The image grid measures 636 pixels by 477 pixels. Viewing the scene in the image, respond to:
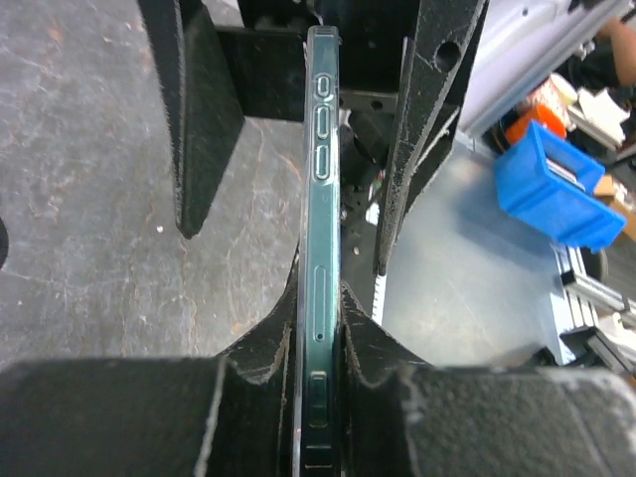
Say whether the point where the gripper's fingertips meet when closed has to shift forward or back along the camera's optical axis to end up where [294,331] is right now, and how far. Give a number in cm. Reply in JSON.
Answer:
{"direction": "back", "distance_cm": 5.0}

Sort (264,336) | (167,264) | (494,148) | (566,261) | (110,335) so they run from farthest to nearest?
(494,148)
(566,261)
(167,264)
(110,335)
(264,336)

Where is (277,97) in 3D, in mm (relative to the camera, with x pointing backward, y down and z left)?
(-195, -71, 23)

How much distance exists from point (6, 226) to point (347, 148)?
1.296 feet

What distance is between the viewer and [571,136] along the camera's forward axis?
123.8 cm

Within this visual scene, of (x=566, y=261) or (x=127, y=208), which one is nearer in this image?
(x=127, y=208)

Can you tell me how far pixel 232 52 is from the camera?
0.581ft

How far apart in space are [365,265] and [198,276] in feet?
0.700

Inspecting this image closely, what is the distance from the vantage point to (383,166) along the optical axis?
49.6 cm

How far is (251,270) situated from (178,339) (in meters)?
0.109

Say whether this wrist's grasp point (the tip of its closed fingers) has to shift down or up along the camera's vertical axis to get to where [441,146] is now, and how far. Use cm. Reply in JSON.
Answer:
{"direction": "up", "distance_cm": 6.2}

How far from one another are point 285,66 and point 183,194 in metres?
0.075

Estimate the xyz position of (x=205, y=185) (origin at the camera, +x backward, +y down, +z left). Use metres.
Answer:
(-0.176, -0.025, 0.054)

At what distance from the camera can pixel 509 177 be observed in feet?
2.430

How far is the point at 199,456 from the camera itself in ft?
0.116

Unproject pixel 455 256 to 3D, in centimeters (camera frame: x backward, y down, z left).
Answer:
(-61.1, 2.7, -20.7)

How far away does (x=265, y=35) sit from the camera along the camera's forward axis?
0.168 m

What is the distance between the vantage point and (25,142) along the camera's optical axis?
1.277 feet

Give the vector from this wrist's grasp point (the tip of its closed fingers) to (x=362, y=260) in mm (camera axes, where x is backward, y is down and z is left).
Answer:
(-363, 9, -52)

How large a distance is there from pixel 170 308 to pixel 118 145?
0.660ft

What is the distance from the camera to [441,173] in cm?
70.5

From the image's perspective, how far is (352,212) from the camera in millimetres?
544

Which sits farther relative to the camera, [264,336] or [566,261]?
[566,261]

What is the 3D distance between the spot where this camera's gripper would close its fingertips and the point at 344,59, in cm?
10.5

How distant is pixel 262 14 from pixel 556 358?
648mm

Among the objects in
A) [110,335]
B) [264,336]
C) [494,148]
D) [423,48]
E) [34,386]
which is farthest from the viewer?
[494,148]
